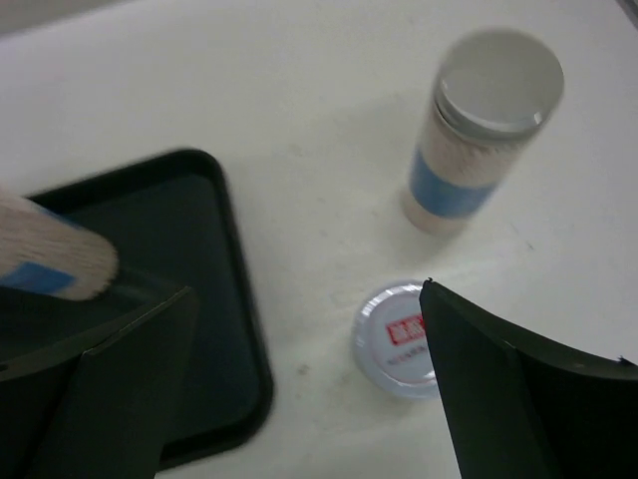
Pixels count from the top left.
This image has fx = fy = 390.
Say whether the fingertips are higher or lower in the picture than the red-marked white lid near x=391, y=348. Higher.
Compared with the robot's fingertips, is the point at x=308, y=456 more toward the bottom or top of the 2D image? Bottom.
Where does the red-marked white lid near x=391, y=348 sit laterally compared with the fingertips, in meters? Right: 0.042 meters.
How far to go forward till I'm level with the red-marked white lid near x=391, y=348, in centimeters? ~0.8 centimeters.
